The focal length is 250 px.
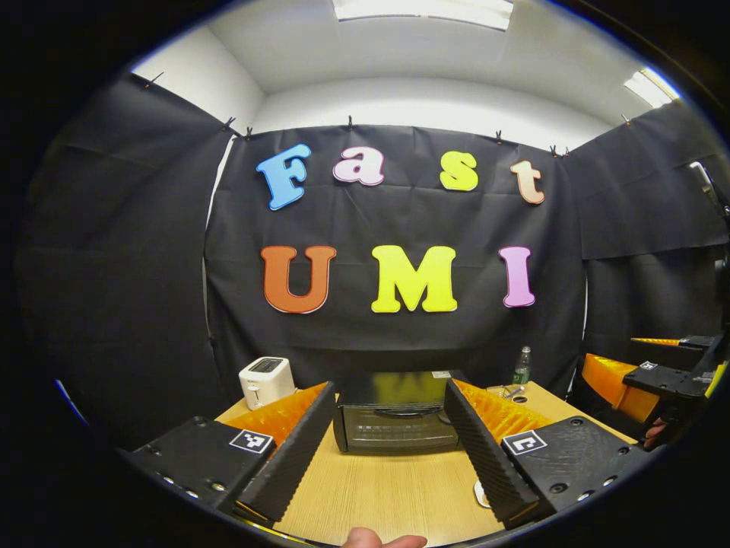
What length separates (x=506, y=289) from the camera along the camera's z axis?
2.891ft

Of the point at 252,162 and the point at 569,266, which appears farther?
the point at 252,162

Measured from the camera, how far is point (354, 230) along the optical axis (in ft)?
3.213

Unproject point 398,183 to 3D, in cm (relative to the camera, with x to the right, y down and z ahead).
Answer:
(13.8, -45.4, 99.1)

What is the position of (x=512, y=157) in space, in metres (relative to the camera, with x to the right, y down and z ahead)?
(0.747, -0.713, 0.962)

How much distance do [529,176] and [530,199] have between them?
157 millimetres

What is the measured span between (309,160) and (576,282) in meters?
1.438

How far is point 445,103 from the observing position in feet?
3.335

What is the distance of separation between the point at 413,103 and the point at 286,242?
1.105m

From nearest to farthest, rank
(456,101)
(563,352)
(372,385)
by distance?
(372,385) < (563,352) < (456,101)

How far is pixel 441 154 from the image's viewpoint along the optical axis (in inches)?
38.55

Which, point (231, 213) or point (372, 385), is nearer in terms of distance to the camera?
point (372, 385)

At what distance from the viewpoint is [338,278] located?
0.962 m

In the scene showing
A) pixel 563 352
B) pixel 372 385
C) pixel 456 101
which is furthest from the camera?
pixel 456 101

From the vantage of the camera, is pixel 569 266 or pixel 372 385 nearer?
pixel 372 385

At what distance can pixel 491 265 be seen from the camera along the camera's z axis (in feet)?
2.978

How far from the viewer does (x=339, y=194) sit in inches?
39.17

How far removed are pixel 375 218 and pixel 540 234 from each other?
750 mm

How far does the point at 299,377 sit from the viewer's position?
0.913m

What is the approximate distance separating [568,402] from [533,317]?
661 mm

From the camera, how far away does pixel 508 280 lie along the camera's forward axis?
88.3 centimetres

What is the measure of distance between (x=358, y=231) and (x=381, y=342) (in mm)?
509

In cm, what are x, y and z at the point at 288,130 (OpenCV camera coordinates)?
(-43.4, -85.6, 103.5)
